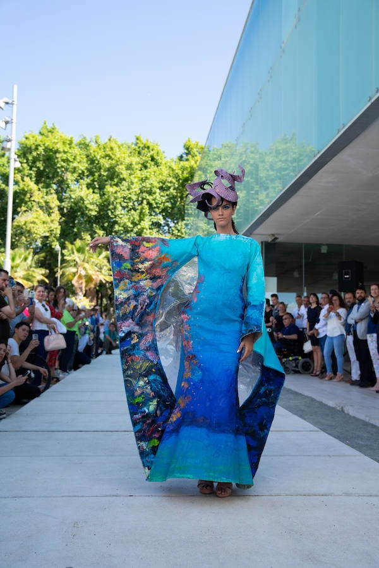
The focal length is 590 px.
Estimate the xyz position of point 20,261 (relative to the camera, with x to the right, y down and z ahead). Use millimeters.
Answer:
(-8377, -1112, 29344)

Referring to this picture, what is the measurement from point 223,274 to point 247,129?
1262 cm

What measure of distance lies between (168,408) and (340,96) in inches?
239

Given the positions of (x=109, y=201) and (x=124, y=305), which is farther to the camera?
(x=109, y=201)

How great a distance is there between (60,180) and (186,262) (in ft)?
115

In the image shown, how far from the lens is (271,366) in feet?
11.1

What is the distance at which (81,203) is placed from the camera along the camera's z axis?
35969mm

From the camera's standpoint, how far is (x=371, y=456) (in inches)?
181

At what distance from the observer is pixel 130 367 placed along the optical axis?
352cm

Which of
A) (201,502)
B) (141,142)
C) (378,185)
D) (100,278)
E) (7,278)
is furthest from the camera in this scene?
(141,142)

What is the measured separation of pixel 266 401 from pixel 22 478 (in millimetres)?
1512

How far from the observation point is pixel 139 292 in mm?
3607

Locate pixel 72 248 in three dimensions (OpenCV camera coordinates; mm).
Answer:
(-6737, -2052, 34031)

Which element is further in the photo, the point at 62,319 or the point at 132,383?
the point at 62,319

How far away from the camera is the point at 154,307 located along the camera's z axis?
3605 millimetres

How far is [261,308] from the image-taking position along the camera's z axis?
10.8ft

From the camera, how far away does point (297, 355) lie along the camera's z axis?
11.9m

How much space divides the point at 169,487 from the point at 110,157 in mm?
34969

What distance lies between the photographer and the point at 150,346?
358 cm

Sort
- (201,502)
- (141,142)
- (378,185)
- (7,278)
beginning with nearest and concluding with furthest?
(201,502) → (7,278) → (378,185) → (141,142)

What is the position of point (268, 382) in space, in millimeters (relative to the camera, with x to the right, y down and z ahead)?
(464, 579, 3490)

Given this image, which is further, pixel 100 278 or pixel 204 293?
pixel 100 278

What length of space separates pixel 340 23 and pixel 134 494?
284 inches
